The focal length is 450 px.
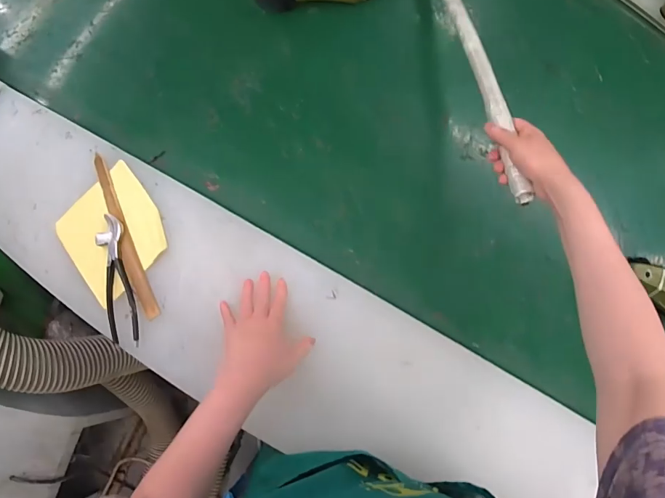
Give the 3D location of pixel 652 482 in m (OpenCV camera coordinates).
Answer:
(0.215, 0.151, 0.209)

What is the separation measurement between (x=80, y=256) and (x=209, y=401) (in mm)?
322

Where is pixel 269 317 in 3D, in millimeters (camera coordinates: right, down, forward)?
(-77, 82, 532)

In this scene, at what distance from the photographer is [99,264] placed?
1.892ft

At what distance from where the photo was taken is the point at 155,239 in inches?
23.26

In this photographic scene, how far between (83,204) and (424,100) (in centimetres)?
55.2

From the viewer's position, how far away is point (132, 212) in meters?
0.60

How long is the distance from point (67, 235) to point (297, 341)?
0.39 metres

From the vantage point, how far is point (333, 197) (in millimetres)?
652

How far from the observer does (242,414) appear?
1.410ft

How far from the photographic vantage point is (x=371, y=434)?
557 millimetres

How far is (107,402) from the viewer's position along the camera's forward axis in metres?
1.01

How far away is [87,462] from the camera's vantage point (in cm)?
108.7

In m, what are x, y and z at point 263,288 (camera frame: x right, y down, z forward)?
(-0.091, 0.050, 0.577)

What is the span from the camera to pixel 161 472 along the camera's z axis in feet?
1.26

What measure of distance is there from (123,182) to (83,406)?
2.170 ft
